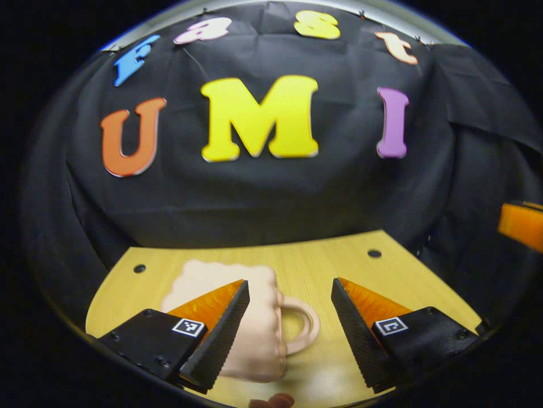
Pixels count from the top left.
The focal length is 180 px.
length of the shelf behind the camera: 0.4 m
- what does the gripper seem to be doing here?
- reaching for a mug
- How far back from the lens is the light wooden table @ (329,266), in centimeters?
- That's 48.6 cm.
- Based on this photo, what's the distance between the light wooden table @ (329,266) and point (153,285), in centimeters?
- The distance is about 53.9 cm.
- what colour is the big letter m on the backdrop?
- the letter m is yellow.
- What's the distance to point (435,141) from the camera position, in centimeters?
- Approximately 50.0 cm.
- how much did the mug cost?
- i can't tell the price from a photo.
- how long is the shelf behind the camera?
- it's 0.4 m long.
